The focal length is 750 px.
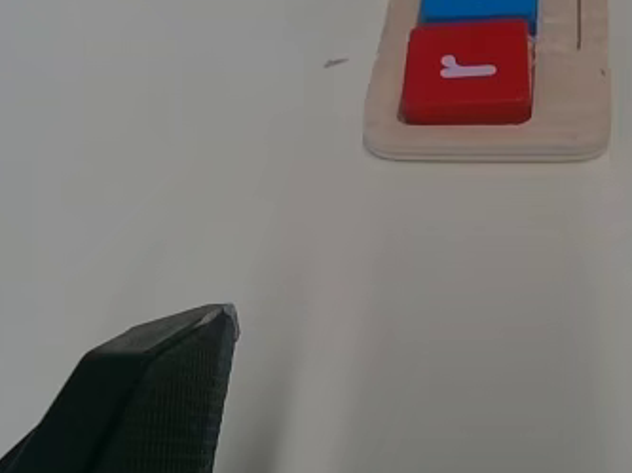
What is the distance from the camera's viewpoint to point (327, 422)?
0.529 feet

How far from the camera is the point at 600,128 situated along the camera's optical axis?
18.8 centimetres

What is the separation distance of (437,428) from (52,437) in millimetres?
99

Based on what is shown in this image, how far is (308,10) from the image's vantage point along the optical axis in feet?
0.820

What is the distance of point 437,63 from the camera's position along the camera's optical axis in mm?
205

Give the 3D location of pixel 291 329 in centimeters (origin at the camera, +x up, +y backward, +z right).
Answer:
(-2.2, -17.7, -0.5)

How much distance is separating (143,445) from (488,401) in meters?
0.096

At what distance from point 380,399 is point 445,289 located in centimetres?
3.1

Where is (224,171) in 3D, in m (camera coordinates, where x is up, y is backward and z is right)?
(0.018, -0.214, -0.024)

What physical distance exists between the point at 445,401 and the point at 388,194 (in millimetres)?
61

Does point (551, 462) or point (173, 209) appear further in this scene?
point (173, 209)

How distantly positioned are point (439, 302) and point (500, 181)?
0.127 ft

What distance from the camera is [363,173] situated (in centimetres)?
20.1

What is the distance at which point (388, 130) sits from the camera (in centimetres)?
20.8

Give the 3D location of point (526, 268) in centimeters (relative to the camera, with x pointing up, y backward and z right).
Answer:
(-0.8, -17.0, 4.9)

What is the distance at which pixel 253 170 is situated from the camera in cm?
21.2

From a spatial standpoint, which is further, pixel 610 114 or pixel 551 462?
pixel 610 114

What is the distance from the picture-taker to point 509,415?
15.1 cm

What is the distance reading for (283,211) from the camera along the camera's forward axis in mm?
200
